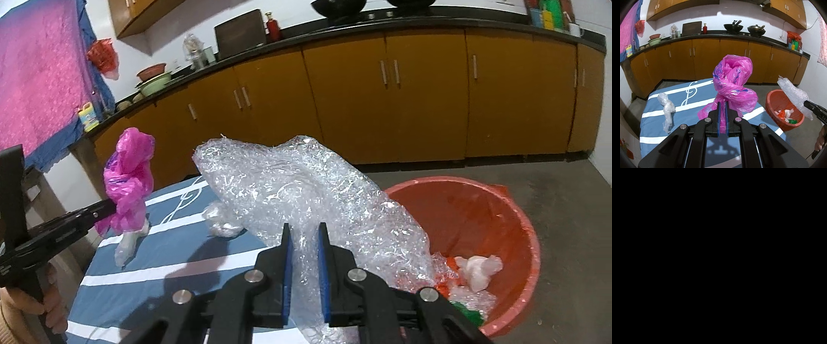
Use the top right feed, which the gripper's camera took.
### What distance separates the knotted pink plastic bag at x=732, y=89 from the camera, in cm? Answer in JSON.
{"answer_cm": 11.2}

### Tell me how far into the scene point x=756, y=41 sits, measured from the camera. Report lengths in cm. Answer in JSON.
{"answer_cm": 90.1}

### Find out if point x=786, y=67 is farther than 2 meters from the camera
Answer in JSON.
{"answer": false}

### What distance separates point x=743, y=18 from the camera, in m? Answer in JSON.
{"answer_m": 1.119}

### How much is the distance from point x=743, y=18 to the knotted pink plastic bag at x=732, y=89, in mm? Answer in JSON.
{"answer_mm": 1675}

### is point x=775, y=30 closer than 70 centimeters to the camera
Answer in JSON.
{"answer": false}

